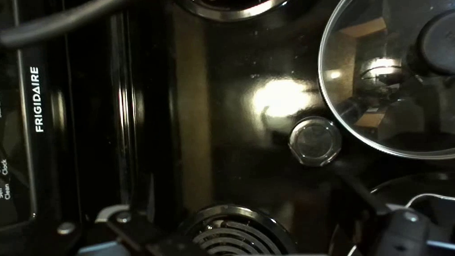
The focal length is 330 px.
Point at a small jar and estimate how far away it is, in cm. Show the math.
Position in the image: (315, 142)
Edges: (297, 159), (333, 123)
Size in pixels = sqrt((333 - 297)^2 + (159 - 123)^2) = 51 px
Actual size ≈ 4.3 cm
Depth = focal length * actual size / size in pixels = 330 * 4.3 / 51 = 27.8 cm
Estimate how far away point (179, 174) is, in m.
0.463
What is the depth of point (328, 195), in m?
0.394
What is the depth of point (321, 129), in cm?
28.5
